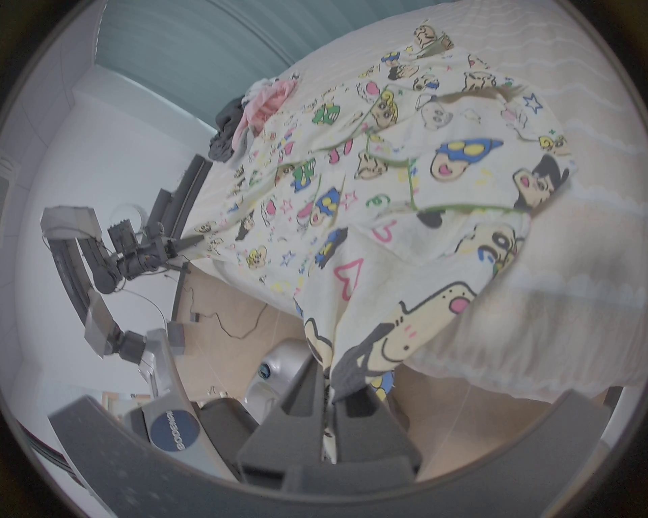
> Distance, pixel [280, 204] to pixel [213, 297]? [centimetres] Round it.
Around 146 cm
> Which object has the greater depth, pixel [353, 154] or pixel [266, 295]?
Pixel [266, 295]
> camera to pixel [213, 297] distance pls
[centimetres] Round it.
Around 134 cm
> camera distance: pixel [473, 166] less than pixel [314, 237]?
Yes
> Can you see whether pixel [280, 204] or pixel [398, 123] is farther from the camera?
Pixel [280, 204]
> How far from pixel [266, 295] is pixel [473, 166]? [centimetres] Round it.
Around 29 cm
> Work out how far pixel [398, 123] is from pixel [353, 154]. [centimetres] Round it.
Around 7 cm
